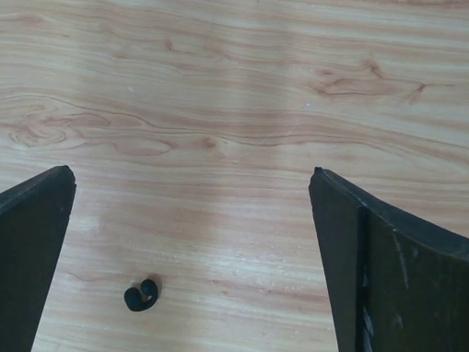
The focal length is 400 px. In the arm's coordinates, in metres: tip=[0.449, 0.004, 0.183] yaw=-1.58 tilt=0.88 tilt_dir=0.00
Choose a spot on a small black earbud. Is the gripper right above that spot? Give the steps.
Small black earbud: at (136, 304)
Where the gripper would land: (199, 153)
Error right in the picture ≈ -0.050 m
Error up in the picture ≈ -0.118 m
Picture right, in the arm's axes = (cos(yaw), sin(yaw)) = (cos(-1.58), sin(-1.58)) = (-0.009, -1.000)
Picture up, in the arm's axes = (-sin(yaw), cos(yaw)) = (1.000, -0.009)
Move = error right · picture right + error up · picture up = -0.050 · (-0.009, -1.000) + (-0.118) · (1.000, -0.009) = (-0.118, 0.051) m
Goal = tip + move = (0.449, 0.004) + (-0.118, 0.051) = (0.331, 0.055) m
Distance to move = √((-0.118)² + 0.051²) = 0.129 m
Lined up (within 0.02 m)? 0.129 ≥ 0.02, so no
